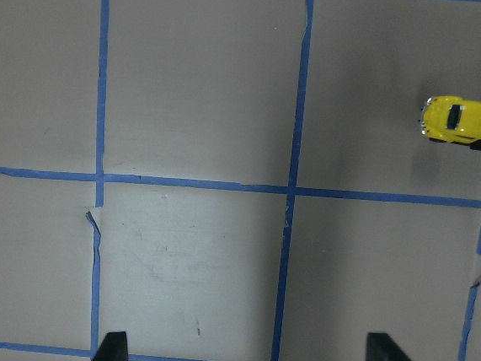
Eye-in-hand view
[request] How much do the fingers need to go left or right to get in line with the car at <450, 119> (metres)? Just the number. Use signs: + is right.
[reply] 0.231
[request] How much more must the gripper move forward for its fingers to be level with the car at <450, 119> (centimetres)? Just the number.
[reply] 26.1
